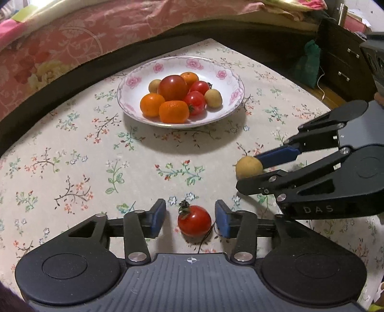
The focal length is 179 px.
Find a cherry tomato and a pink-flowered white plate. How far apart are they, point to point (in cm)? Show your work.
Cherry tomato: pixel (194, 224), depth ≈ 14.0 cm
Pink-flowered white plate: pixel (216, 71), depth ≈ 27.1 cm
Difference in the image plane ≈ 20.6 cm
Depth difference = 27.1 - 14.0 = 13.1 cm
Straight-line distance = √(difference in the image plane² + depth difference²) = √(20.6² + 13.1²) = 24.4 cm
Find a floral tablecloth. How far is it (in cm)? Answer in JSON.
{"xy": [71, 148], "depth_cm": 20.9}
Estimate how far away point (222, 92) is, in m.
0.256
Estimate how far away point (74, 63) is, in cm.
23.4
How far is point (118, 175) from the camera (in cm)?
19.0
